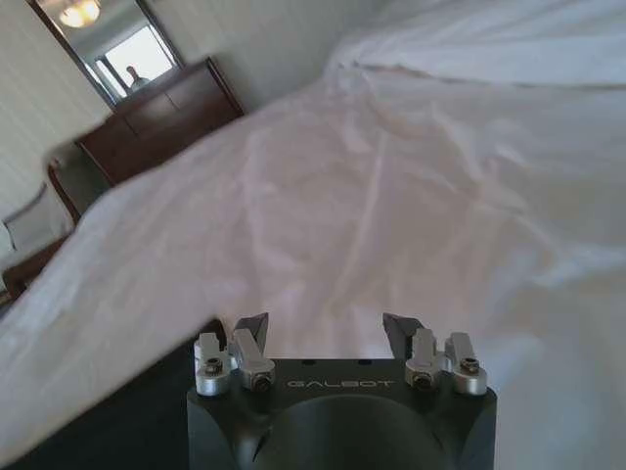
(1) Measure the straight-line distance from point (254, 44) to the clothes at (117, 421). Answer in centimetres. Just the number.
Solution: 315.5
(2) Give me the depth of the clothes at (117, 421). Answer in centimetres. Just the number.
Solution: 35.9
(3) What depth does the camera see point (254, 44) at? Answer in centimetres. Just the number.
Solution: 300.7
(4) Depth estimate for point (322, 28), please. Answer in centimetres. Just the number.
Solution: 302.5
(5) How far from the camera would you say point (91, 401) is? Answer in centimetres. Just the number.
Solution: 40.6
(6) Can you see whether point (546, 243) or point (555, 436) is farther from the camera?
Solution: point (546, 243)
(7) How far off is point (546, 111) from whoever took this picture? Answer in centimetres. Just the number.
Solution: 40.4
